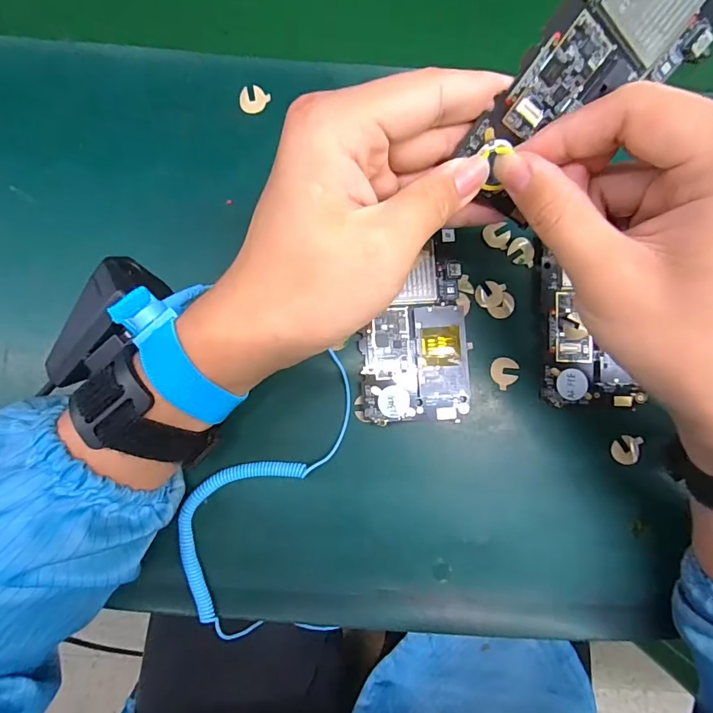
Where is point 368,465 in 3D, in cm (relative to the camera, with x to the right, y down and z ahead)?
(0.8, 6.8, 27.3)

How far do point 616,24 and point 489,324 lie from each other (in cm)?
15.7

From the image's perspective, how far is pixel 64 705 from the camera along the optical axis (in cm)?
90.7

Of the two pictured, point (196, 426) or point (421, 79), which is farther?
point (196, 426)

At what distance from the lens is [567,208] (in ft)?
0.57

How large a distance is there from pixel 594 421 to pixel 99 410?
276 millimetres

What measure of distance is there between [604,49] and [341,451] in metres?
0.23

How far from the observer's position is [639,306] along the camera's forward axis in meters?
0.16

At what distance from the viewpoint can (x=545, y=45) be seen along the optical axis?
16.8 cm

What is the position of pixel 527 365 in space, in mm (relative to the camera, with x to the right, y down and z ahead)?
(109, 6, 280)

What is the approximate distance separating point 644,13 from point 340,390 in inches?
8.70

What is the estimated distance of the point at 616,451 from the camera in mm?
276

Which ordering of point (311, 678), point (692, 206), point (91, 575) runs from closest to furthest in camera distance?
point (692, 206)
point (91, 575)
point (311, 678)

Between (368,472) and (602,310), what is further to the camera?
(368,472)

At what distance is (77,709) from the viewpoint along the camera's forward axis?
0.92m

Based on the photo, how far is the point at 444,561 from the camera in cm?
26.8

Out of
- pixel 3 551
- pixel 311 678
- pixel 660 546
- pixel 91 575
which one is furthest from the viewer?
pixel 311 678

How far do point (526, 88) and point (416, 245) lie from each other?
3.13 inches

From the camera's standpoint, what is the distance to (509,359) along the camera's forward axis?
0.915 ft

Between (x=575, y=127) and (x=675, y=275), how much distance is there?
2.66 inches

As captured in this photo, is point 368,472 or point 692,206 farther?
point 368,472

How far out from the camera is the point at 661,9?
0.551 ft

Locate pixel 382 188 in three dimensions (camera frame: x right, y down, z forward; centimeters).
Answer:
(1.2, -7.3, 19.2)
